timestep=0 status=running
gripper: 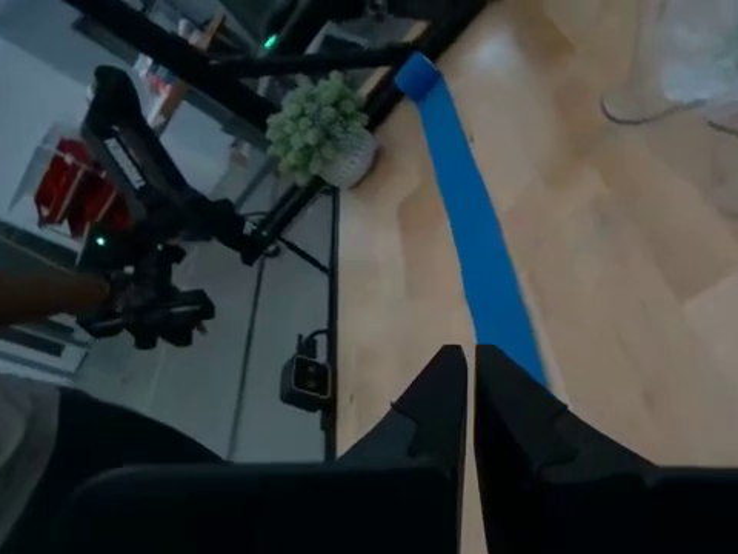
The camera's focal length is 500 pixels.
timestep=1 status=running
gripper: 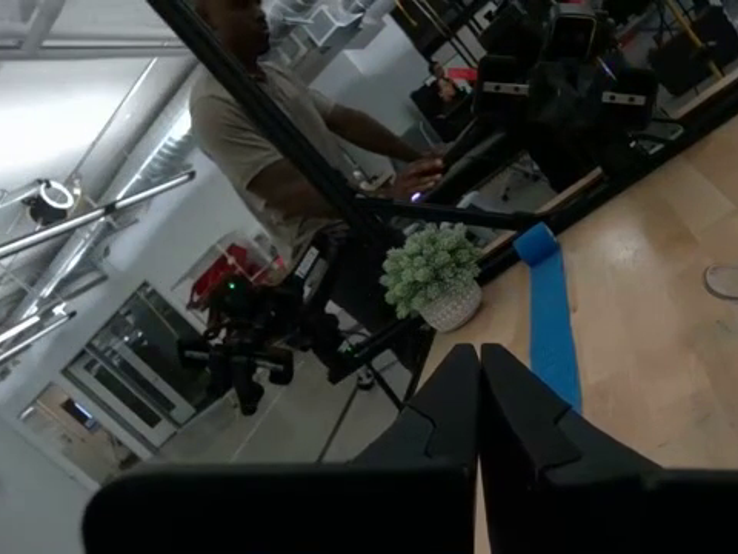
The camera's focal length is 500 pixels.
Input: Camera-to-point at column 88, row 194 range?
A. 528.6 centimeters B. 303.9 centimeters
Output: A.
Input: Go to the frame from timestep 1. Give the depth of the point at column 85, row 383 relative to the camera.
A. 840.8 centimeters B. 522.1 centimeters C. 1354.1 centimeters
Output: B.
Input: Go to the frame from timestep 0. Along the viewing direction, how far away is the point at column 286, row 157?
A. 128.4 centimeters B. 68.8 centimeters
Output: B.
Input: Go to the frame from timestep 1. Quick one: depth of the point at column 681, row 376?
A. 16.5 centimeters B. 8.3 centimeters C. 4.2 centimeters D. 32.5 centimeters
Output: D.
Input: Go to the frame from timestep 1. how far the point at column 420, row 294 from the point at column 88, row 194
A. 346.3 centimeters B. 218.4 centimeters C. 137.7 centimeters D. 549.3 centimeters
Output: D.
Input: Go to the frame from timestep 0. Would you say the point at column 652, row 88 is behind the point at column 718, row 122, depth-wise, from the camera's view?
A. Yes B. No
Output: A.
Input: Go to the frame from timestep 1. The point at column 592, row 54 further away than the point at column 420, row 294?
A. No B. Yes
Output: A.
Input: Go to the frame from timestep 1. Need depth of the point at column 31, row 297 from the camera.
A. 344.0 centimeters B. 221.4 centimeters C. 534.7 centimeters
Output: C.
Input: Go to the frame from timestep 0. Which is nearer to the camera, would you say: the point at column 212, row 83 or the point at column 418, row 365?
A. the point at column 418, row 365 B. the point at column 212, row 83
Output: A.
